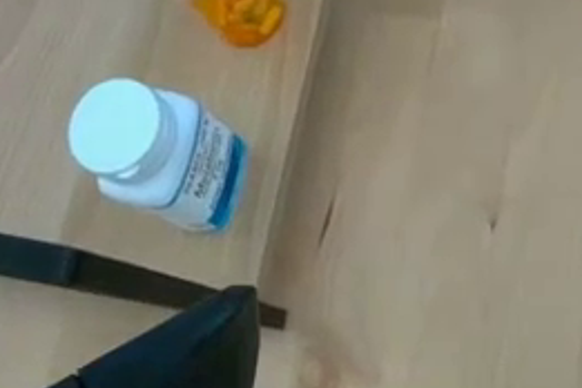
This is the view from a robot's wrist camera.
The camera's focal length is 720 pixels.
the tiny bottle at (x=166, y=154) breadth: 4.9 centimeters
the tiny bottle at (x=166, y=154) range from camera: 28.7 centimeters
the tiny bottle at (x=166, y=154) maximum length: 8.3 centimeters
